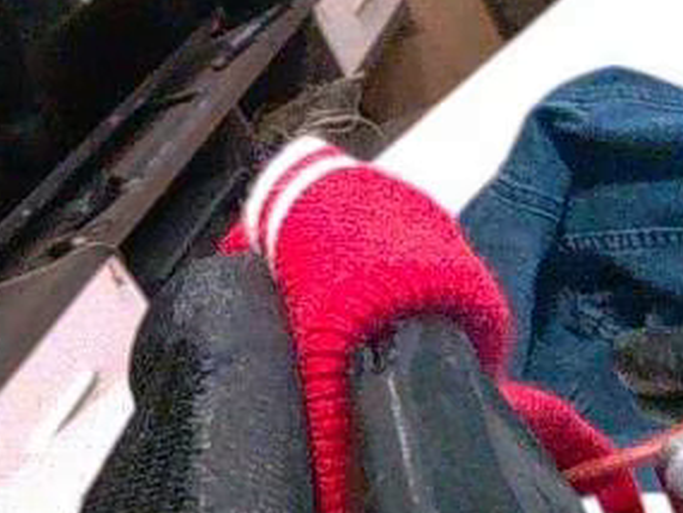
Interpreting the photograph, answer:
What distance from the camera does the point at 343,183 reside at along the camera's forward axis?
8.2cm

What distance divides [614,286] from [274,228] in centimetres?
47.8

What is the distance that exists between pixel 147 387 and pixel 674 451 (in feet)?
0.427

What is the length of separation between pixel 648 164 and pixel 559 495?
1.476 feet

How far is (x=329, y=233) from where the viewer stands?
78 mm

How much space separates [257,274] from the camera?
8.2cm

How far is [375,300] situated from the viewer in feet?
0.244

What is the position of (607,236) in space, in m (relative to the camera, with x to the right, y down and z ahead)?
(0.135, -0.011, 0.519)

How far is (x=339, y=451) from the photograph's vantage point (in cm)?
7.1

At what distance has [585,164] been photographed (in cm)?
51.1

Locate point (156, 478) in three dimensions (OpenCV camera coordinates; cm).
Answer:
(-1.2, 1.4, 6.2)

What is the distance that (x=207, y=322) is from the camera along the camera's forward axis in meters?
0.074

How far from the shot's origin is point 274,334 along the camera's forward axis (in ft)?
0.242

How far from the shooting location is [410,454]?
64 millimetres

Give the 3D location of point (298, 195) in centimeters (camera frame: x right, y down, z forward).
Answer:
(-0.4, -0.5, 8.2)
